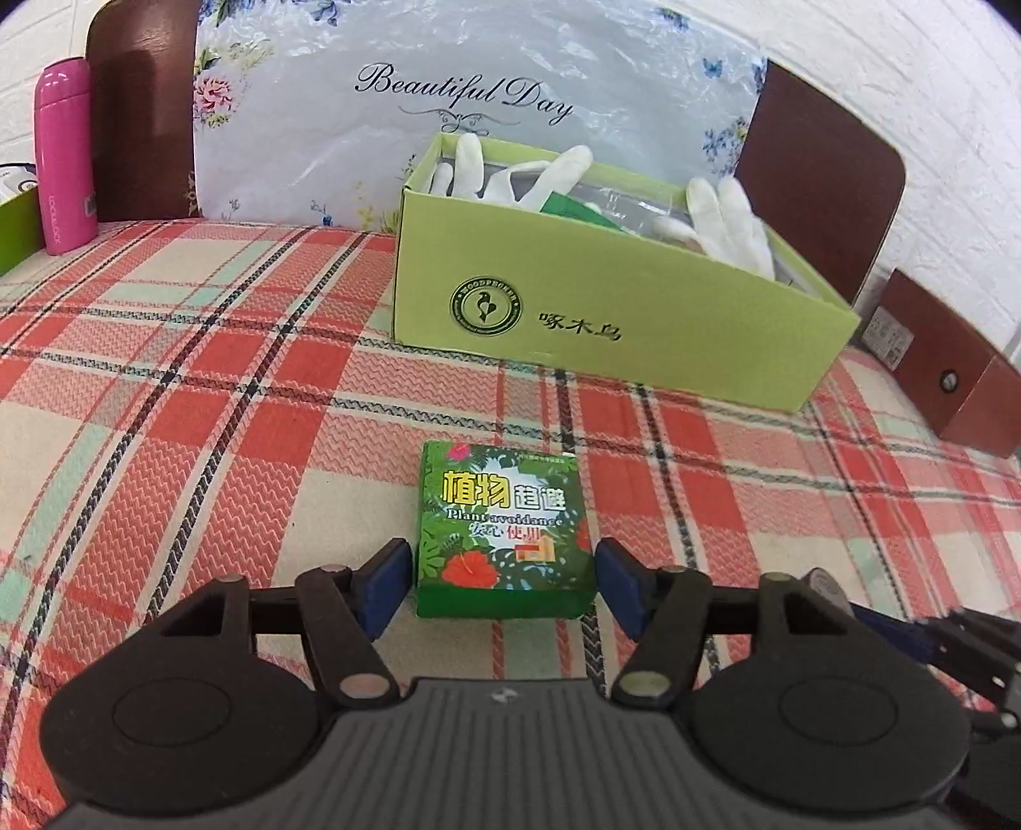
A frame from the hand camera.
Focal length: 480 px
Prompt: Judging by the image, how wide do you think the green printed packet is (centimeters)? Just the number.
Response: 5.3

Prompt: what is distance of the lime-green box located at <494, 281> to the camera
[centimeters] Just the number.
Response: 22.2

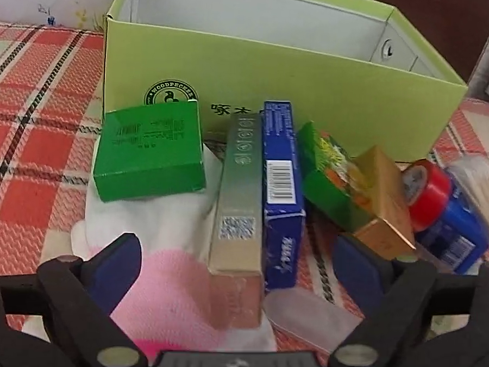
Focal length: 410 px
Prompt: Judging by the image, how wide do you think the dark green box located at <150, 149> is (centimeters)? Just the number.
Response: 6.0

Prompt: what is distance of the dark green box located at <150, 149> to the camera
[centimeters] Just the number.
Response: 21.7

